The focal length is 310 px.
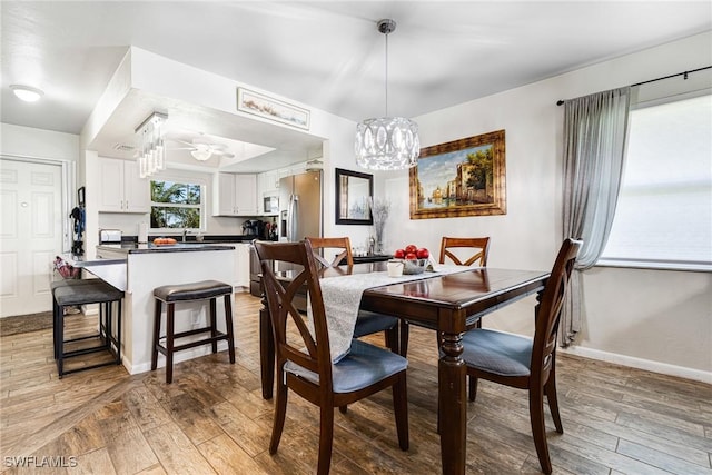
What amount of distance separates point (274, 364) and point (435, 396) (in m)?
1.08

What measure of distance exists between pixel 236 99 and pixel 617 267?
12.1 feet

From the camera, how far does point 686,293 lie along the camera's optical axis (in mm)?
2344

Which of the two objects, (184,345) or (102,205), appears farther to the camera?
(102,205)

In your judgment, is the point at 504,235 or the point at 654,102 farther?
the point at 504,235

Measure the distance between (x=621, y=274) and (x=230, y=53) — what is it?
3.70 m

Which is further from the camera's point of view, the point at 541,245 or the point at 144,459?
the point at 541,245

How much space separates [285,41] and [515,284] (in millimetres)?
2366

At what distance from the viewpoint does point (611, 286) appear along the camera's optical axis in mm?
2658

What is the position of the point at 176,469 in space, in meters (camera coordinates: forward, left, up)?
(1.41, 0.81, -1.05)

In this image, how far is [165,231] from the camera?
561cm

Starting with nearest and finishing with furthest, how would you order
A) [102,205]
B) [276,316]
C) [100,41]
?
[276,316]
[100,41]
[102,205]

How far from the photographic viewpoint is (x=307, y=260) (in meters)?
1.18

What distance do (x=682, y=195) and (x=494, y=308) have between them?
223cm

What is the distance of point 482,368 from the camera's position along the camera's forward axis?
1.47m

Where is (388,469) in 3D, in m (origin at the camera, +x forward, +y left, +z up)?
(1.41, -0.15, -1.05)

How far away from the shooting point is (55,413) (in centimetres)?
188

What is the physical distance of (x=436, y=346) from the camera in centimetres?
296

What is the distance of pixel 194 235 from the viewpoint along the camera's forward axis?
591 centimetres

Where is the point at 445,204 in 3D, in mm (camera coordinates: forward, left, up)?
(3736, -1069, 398)

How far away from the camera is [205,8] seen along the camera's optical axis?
205 centimetres

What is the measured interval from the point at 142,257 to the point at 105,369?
941mm

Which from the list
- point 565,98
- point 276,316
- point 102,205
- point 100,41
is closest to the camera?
point 276,316
